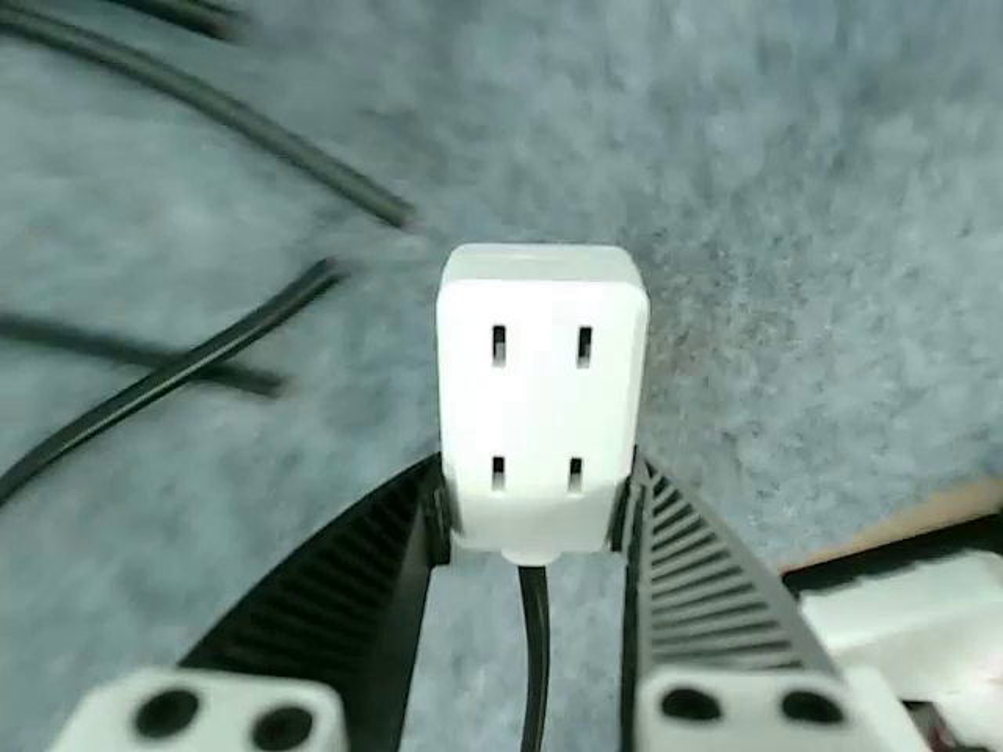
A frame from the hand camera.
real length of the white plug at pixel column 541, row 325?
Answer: 5.6 cm
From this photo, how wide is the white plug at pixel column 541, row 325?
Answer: 3.1 cm
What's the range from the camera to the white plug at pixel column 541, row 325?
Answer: 10.3 cm
